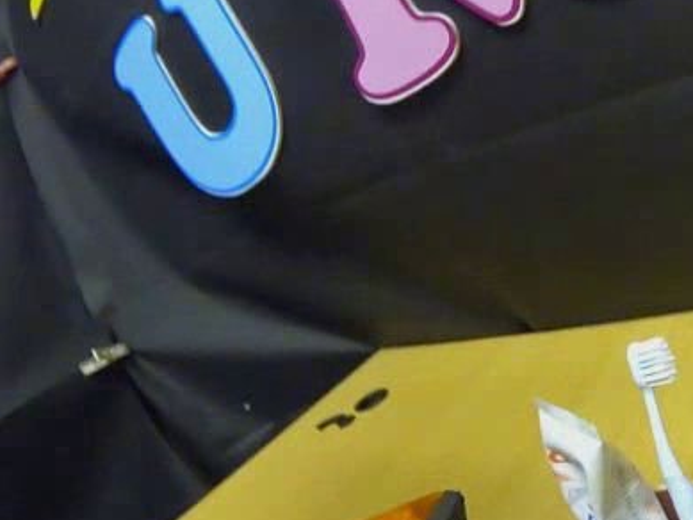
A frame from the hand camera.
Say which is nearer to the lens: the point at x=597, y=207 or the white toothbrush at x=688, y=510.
The white toothbrush at x=688, y=510 is closest.
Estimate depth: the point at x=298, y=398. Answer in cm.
It's about 99.7 cm away.
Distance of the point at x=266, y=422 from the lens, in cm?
Looks like 106.8 cm.
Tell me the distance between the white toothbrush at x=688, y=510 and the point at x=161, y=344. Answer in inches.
Just about 41.0 in.
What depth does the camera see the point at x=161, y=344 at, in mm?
Somewhere near 1079 mm.
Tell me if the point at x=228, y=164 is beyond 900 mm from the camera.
no
